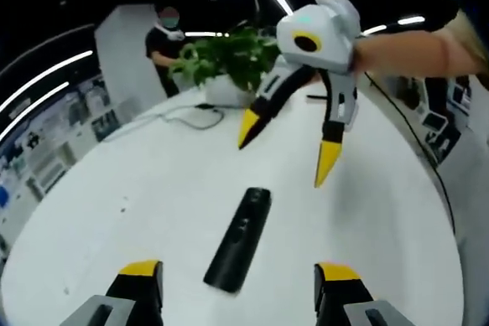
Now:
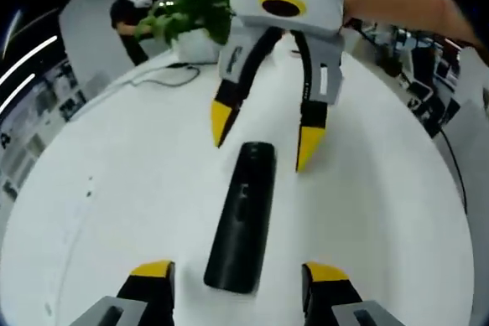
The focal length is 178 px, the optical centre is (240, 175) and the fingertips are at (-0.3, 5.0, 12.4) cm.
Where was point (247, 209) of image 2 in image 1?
[244, 233]
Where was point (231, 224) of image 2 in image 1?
[228, 244]
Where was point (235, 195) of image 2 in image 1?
[235, 226]
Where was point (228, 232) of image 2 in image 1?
[226, 249]
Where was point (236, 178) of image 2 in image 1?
[238, 213]
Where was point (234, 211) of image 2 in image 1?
[232, 236]
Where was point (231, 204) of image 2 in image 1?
[233, 228]
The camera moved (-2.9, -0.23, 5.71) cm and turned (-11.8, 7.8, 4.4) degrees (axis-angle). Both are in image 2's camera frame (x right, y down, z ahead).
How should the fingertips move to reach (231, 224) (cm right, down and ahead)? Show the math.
Same point in image 1: (228, 244)
Lens distortion: small
With the camera's turn undone = (228, 244) rotated by (11.8, -7.8, -4.4) degrees = (208, 207)
Shift in x = 208 − 231 = -23 px
Pixels from centre = 208 − 240 = -32 px
Depth = (focal length × move right − pixels from centre × move ahead) / shift = (178 × (-2.9) − (-32) × 5.71) / (-23) = (-516.2 − (-182.72)) / (-23) = -333.48 / (-23) = 14.5 cm
Right of the camera = (x − centre x) × depth / focal length = (231 − 240) × 14.5 / 178 = -0.7 cm
Down from the camera = (y − centre y) × depth / focal length = (224 − 175) × 14.5 / 178 = 4.0 cm
Offset = (right, down, depth) − fingertips = (-0.7, 4.0, 14.5) − (-0.3, 5.0, 12.4) = (-0.4, -1.0, 2.1) cm
Between the fingers? no
